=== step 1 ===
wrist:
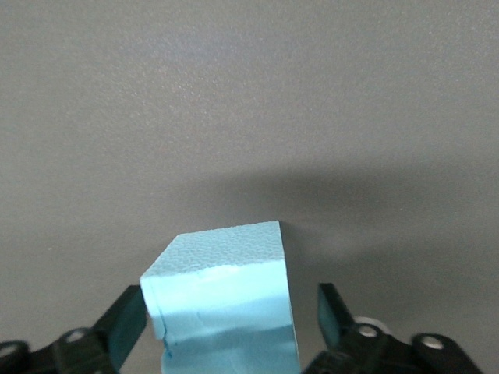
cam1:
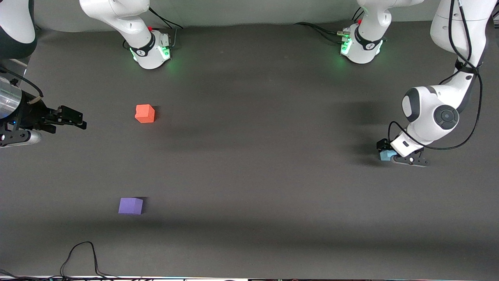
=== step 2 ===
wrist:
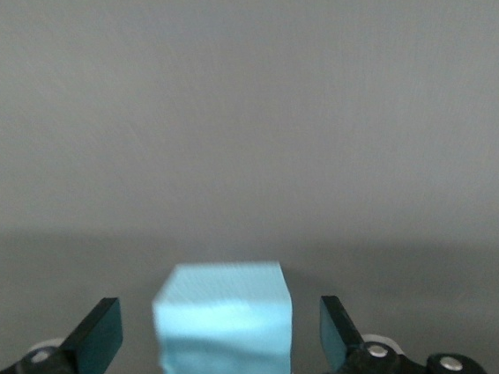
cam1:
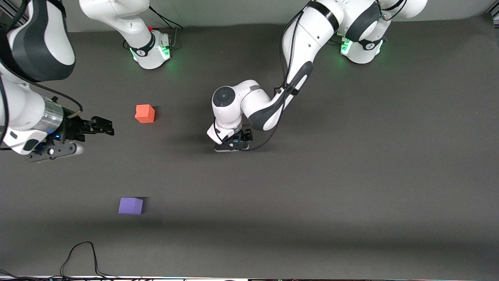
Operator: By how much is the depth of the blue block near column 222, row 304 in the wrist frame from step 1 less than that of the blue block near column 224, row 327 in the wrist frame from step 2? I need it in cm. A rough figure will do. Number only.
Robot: 4
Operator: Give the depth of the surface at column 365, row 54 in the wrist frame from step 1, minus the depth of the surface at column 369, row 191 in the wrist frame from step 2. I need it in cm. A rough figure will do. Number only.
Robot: -4
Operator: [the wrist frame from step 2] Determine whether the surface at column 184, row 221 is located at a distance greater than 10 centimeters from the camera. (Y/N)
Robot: Y
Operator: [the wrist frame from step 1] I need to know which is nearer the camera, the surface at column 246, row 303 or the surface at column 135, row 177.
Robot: surface at column 246, row 303
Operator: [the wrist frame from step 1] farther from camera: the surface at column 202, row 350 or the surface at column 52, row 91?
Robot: surface at column 52, row 91
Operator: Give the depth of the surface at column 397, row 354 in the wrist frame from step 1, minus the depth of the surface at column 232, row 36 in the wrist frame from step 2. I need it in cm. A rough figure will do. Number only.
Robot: -9
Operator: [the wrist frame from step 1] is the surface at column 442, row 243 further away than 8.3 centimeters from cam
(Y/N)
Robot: Y
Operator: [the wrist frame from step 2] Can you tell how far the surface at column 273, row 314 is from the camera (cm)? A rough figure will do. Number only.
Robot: 16
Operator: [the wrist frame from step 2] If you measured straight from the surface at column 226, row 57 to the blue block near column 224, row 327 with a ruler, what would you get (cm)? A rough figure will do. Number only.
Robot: 14
